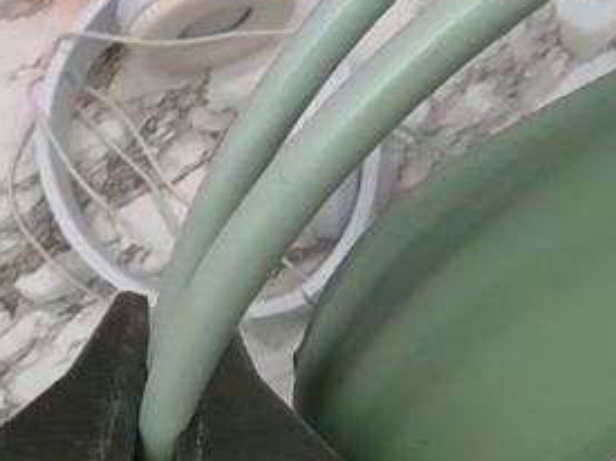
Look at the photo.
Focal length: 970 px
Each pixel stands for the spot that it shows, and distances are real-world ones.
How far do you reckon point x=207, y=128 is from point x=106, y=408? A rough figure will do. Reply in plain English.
The Euclidean distance from point x=207, y=128 to point x=106, y=408 measures 43 centimetres.
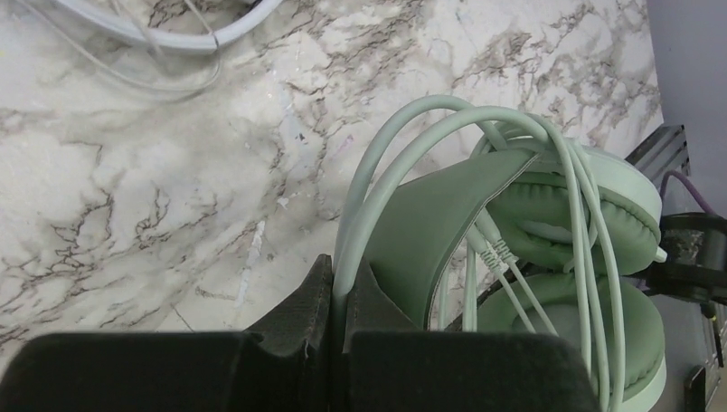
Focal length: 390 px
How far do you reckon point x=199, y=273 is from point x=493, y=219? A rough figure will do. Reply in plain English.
The Euclidean distance from point x=199, y=273 to point x=493, y=219 measures 18 centimetres.
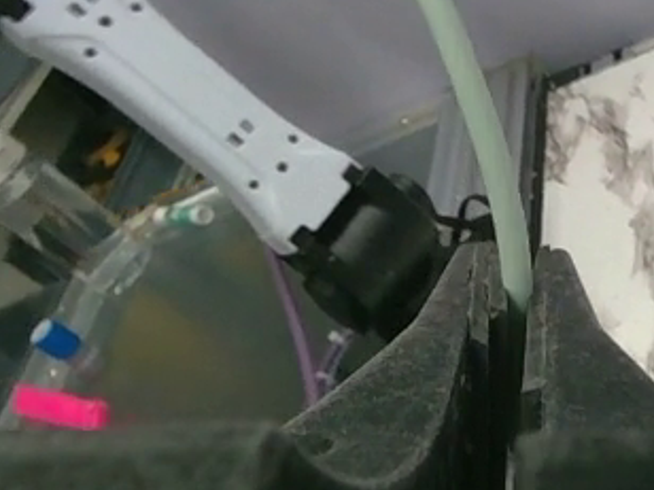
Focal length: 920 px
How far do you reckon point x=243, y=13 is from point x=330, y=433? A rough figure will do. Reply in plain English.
The Euclidean distance from point x=243, y=13 to point x=330, y=433 measures 79 centimetres.
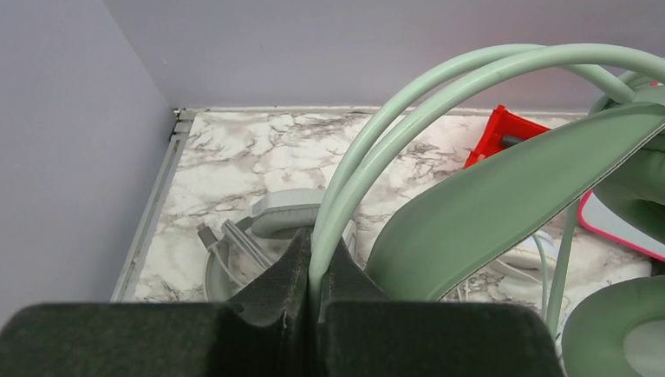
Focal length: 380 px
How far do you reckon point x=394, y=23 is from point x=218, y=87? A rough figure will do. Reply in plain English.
The Euclidean distance from point x=394, y=23 to point x=218, y=87 measures 33 centimetres.
